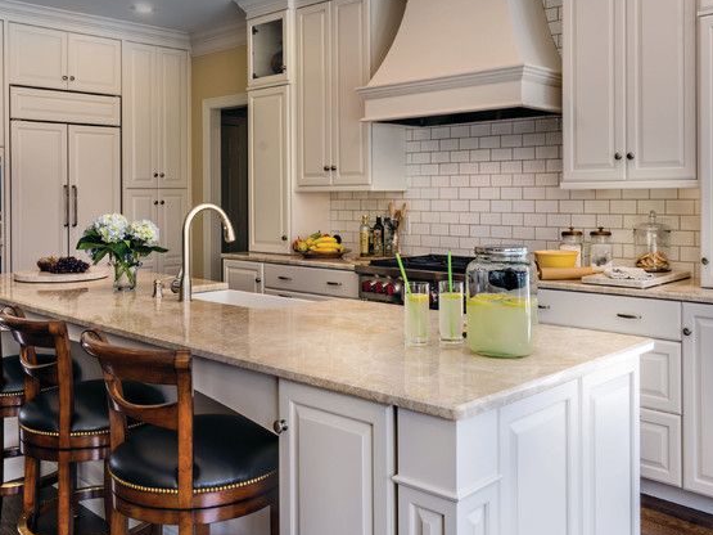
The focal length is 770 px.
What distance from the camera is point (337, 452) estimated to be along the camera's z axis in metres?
1.81

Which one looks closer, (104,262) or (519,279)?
(519,279)

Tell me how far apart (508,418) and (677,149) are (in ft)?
7.34

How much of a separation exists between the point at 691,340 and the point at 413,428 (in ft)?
6.68

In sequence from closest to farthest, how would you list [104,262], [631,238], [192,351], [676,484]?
[192,351] → [676,484] → [631,238] → [104,262]

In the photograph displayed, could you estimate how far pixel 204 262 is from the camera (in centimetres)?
654

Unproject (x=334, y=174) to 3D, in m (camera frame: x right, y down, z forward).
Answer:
(-0.14, -0.61, 5.04)

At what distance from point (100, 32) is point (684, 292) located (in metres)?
4.71

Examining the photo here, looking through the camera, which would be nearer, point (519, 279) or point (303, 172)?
point (519, 279)

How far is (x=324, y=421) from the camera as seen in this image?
1837 mm

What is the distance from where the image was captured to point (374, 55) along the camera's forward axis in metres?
4.76

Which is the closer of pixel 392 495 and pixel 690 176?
pixel 392 495

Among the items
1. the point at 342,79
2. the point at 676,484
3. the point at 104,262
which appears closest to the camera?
the point at 676,484

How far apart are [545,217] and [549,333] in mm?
2187

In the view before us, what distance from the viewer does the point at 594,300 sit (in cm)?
351

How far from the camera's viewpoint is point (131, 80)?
20.2 ft

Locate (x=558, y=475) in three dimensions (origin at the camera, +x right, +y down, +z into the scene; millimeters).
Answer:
(491, 505, 1908)

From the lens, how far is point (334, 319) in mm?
2586

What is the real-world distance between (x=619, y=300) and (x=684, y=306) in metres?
0.28

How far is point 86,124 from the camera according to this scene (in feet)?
19.4

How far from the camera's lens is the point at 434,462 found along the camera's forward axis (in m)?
1.62

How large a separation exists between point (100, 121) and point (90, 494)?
3.75m

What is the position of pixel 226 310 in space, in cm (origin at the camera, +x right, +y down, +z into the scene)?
(-48, 16, 284)
